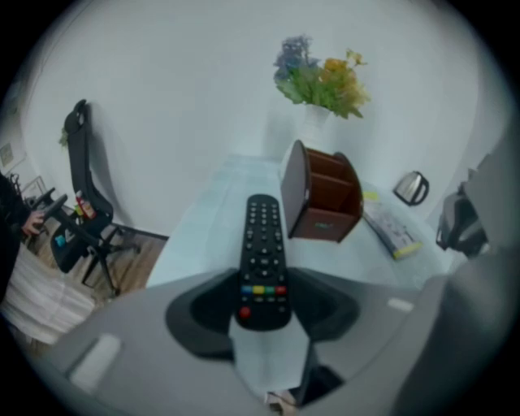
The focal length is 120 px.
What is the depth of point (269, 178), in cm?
33.7
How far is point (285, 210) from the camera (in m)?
0.22
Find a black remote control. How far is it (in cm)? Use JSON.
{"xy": [262, 305], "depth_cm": 8.4}
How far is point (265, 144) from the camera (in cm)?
47.6
